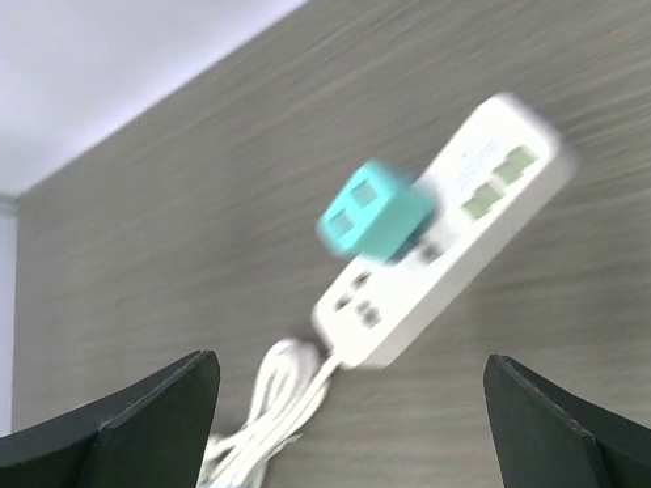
Which one is the hand closer to, the white socket strip at pixel (377, 306) or the teal plug at pixel (380, 212)?
=> teal plug
